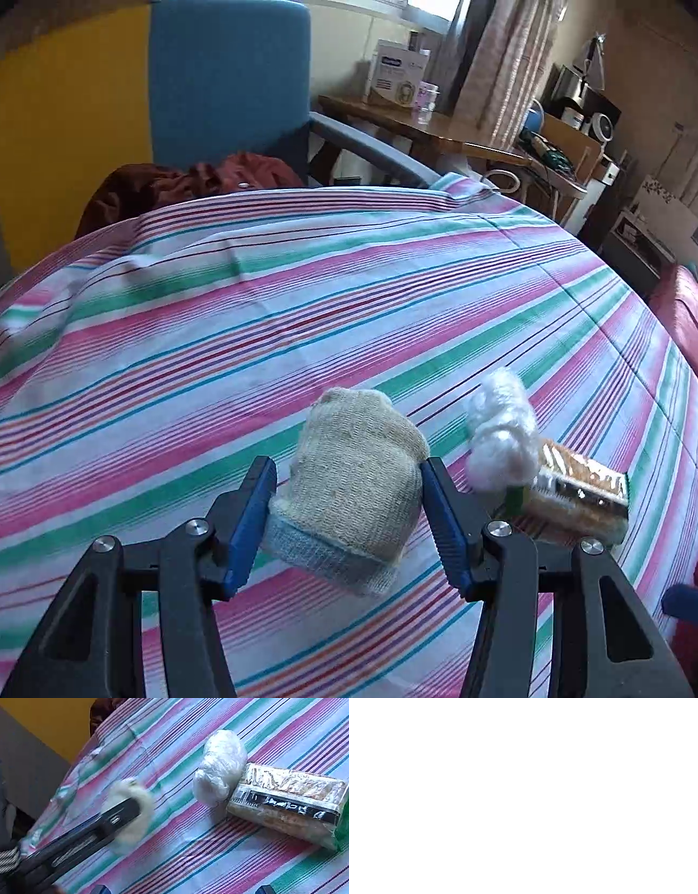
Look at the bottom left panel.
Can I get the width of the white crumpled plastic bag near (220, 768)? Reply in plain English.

To fit around the white crumpled plastic bag near (220, 768), the fingers should spread 3.8 cm.

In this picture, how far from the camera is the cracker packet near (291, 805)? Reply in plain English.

The cracker packet near (291, 805) sits 17.4 cm from the camera.

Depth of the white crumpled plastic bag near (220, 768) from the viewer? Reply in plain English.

The camera is separated from the white crumpled plastic bag near (220, 768) by 20.7 cm.

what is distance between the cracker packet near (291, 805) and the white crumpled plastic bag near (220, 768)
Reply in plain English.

The distance from the cracker packet near (291, 805) to the white crumpled plastic bag near (220, 768) is 6.7 cm.

